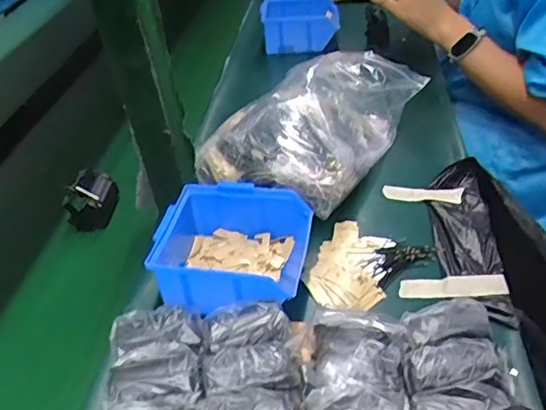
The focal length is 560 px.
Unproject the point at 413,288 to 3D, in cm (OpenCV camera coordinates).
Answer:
(13.6, 8.1, 53.7)

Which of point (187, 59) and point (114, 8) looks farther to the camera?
point (187, 59)

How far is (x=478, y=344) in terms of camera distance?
41.5 centimetres

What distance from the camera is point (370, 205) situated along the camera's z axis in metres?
0.644

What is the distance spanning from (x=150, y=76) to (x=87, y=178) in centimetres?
21.2

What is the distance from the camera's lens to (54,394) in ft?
1.483

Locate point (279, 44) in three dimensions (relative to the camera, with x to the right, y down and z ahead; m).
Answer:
(0.011, -0.278, 0.964)

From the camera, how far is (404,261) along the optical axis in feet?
1.831

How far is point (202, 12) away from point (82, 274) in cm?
96.1

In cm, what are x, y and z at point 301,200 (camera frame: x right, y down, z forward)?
(2.9, -0.5, 56.9)

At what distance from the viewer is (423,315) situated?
449 mm

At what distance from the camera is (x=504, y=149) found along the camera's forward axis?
908 mm

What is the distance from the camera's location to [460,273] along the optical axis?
543 mm

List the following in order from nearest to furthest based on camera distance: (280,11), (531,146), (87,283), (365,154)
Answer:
(87,283), (365,154), (531,146), (280,11)

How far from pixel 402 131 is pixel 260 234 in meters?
0.256

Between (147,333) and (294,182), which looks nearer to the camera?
(147,333)

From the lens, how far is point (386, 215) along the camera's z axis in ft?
2.060

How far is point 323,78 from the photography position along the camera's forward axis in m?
0.782

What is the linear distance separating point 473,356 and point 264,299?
172mm

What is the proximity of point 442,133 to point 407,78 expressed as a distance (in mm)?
83

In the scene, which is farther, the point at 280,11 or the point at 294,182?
the point at 280,11

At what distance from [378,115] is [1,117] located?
0.771 metres

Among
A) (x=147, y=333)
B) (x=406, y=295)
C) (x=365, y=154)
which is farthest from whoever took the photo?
(x=365, y=154)
